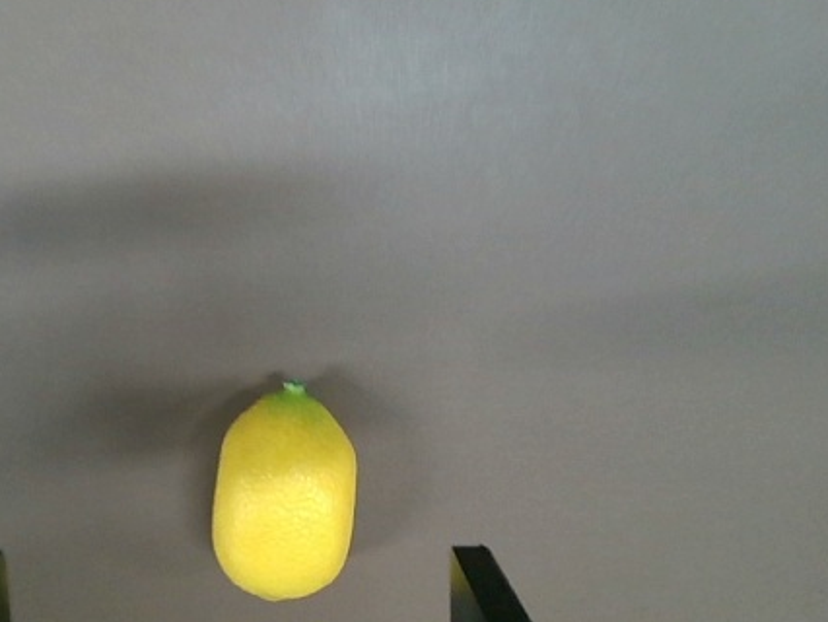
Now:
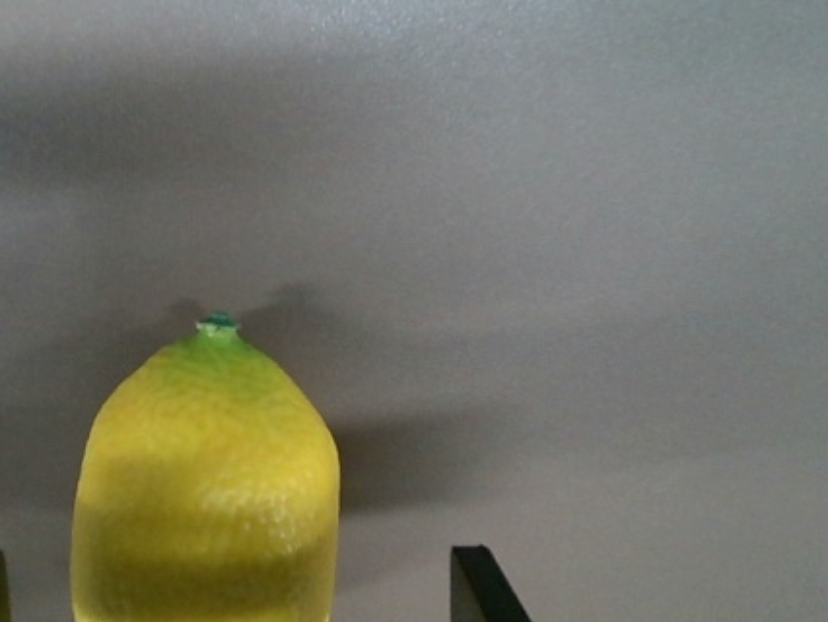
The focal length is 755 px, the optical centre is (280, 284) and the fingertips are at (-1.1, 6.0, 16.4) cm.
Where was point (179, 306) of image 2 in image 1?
[273, 374]
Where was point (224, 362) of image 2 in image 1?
[299, 403]
